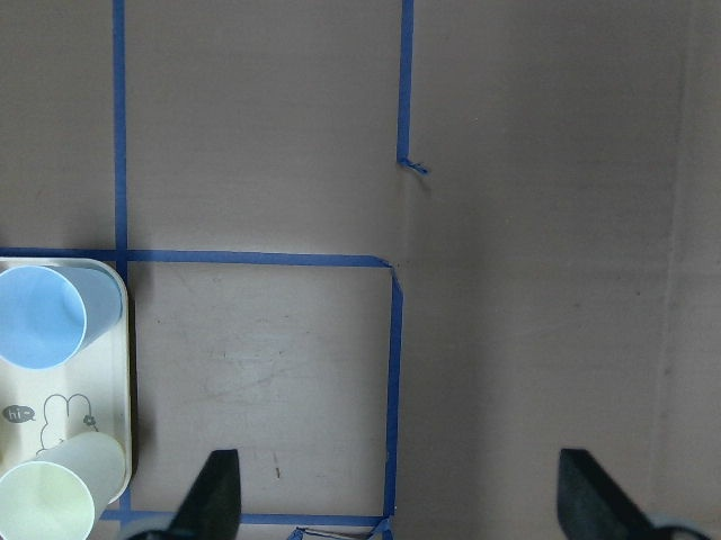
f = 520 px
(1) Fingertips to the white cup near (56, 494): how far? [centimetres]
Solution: 42.2
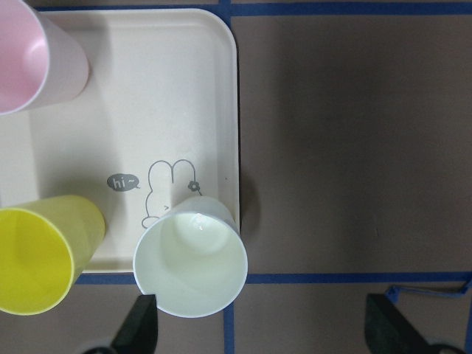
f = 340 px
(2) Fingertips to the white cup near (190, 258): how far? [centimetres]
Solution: 15.9
